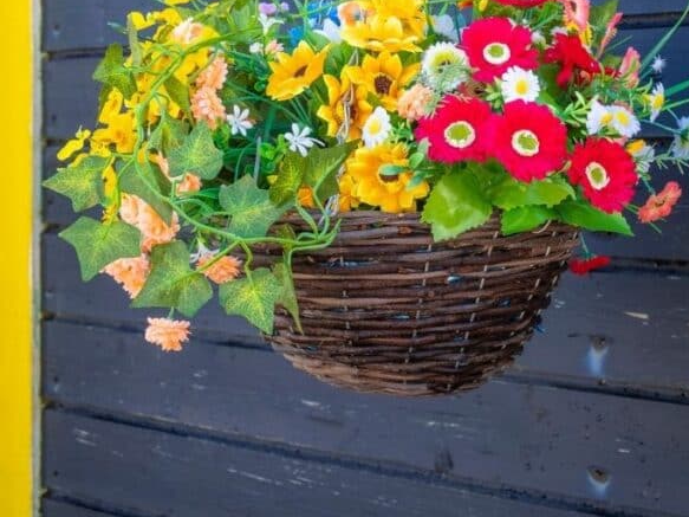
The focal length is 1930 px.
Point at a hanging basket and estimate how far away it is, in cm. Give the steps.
Pixel: (418, 304)
Opposite edges: (268, 337), (559, 277)
Apparent span = √((559 − 268)² + (337 − 277)²) = 297 px
Actual span ≈ 26.1 cm
Distance = focal length × actual span / apparent span = 1930 × 26.1 / 297 = 169.6 cm
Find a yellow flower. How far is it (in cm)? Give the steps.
Pixel: (387, 19)
Opposite edges: (343, 28), (424, 11)
Apparent span = √((424 − 343)² + (28 − 11)²) = 83 px
Actual span ≈ 7.6 cm
Distance = focal length × actual span / apparent span = 1930 × 7.6 / 83 = 176.7 cm
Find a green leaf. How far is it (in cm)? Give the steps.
Pixel: (101, 243)
Opposite edges: (62, 238), (140, 240)
Apparent span = √((140 − 62)² + (240 − 238)²) = 78 px
Actual span ≈ 6.8 cm
Distance = focal length × actual span / apparent span = 1930 × 6.8 / 78 = 168.3 cm
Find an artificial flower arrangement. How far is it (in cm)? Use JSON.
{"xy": [371, 125], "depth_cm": 166.0}
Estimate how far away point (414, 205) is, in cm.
166.8
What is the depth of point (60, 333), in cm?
283.0
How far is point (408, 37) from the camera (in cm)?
170.9
